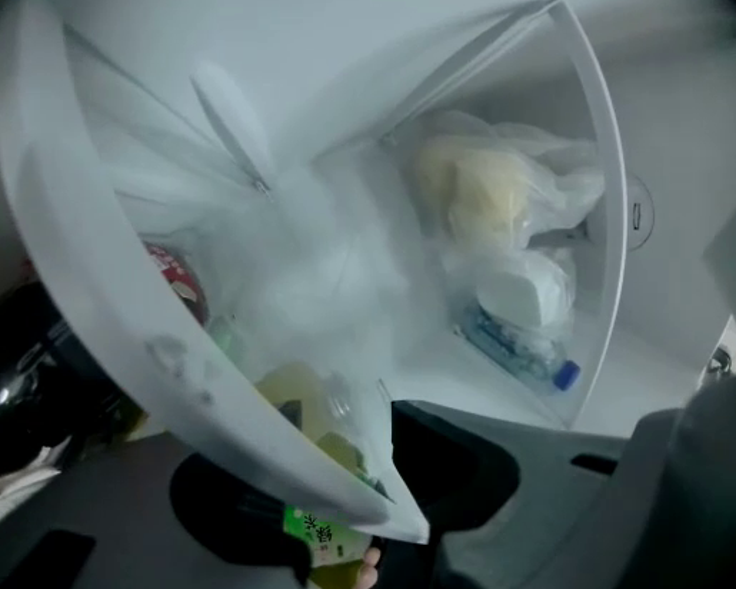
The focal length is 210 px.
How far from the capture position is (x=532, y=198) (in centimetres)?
19.4

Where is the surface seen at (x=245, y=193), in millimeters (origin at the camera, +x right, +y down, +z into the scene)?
(-144, -122, 221)

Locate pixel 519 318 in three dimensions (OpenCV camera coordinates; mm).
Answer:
(189, 28, 242)

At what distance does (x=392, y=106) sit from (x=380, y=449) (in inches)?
17.87

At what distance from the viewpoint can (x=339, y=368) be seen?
1.246ft

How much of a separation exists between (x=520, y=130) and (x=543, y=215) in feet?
0.352

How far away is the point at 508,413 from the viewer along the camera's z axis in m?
0.266

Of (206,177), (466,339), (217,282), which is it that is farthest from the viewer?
(466,339)

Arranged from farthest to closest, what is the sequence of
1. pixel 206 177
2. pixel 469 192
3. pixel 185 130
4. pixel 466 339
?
pixel 466 339
pixel 469 192
pixel 206 177
pixel 185 130

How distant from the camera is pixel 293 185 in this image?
0.876ft

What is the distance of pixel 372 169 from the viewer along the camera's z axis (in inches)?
11.73

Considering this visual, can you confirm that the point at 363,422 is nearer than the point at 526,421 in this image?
No

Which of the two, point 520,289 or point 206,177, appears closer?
point 206,177

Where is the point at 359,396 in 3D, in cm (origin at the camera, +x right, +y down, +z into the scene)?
(-1.5, 20.0, 39.8)

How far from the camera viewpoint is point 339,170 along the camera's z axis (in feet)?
0.928

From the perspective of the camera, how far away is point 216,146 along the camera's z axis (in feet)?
0.322

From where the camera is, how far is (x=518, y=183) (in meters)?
0.184

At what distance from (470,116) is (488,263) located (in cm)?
20.4

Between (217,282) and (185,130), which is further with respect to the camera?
(217,282)

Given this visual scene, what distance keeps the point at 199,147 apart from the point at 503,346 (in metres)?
0.412

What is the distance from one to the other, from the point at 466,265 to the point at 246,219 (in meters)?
0.313

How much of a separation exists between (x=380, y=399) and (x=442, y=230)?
12.20 inches

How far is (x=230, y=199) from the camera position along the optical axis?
209 mm
